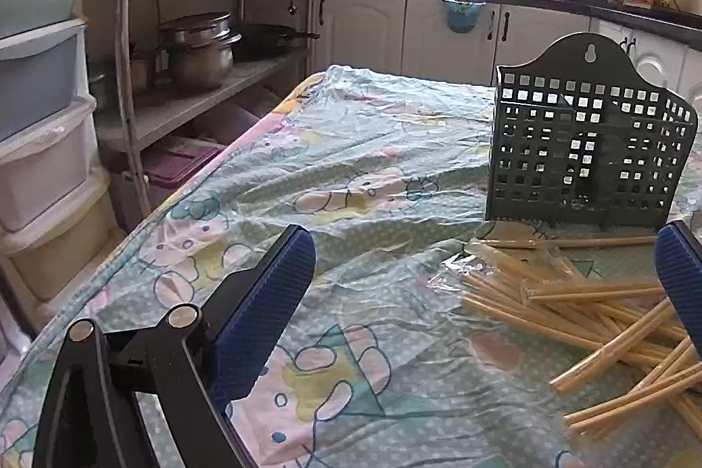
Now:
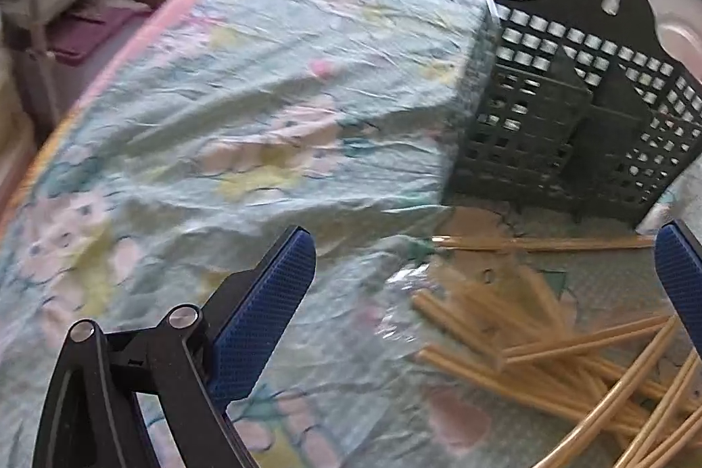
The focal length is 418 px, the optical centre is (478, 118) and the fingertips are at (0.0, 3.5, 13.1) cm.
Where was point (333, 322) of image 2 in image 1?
[395, 284]
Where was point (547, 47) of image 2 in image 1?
[549, 98]
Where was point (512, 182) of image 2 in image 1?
[539, 201]
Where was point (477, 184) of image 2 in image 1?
[511, 204]
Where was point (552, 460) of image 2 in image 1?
[573, 374]
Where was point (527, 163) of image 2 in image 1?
[547, 184]
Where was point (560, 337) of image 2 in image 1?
[580, 286]
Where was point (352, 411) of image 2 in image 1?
[405, 341]
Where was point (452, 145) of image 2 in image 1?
[489, 182]
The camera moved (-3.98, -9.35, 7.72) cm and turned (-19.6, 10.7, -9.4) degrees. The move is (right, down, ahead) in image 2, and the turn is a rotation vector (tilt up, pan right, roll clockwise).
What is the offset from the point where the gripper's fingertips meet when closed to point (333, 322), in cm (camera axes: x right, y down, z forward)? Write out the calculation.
In image 1: (395, 284)
Lens distortion: large, but it mostly cancels out here
Without the rotation = (395, 284) rotated by (19.6, -10.7, 9.4) degrees = (303, 117)
Disparity in y = 117 - 322 = -205 px
Pixels from centre = 117 - 118 = -1 px
Depth = (focal length × move down - pixels from centre × move ahead) / disparity = (418 × (-9.35) - (-1) × 7.72) / (-205) = (-3908.3 - (-7.72)) / (-205) = -3900.58 / (-205) = 19.0 cm
Right of the camera ≈ -7.6 cm
Down from the camera ≈ 10.7 cm
From the fingertips = (right, down, depth) - fingertips = (-7.6, 10.7, 19.0) - (0.0, 3.5, 13.1) = (-7.6, 7.2, 5.9) cm
If I closed now, would that point be between the fingertips? no
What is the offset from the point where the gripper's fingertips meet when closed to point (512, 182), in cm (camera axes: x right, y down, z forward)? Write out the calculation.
In image 1: (539, 201)
Lens distortion: small
Without the rotation = (539, 201) rotated by (19.6, -10.7, 9.4) degrees = (457, 59)
Disparity in y = 59 - 182 = -123 px
Pixels from centre = 59 - 118 = -59 px
Depth = (focal length × move down - pixels from centre × move ahead) / disparity = (418 × (-9.35) - (-59) × 7.72) / (-123) = (-3908.3 - (-455.48)) / (-123) = -3452.82 / (-123) = 28.1 cm
Right of the camera = (x - centre x) × depth / focal length = (512 - 478) × 28.1 / 418 = 2.3 cm
Down from the camera = (y - centre y) × depth / focal length = (182 - 118) × 28.1 / 418 = 4.3 cm
From the fingertips = (right, down, depth) - fingertips = (2.3, 4.3, 28.1) - (0.0, 3.5, 13.1) = (2.3, 0.8, 15.0) cm
If I closed now, would that point be between the fingertips? no
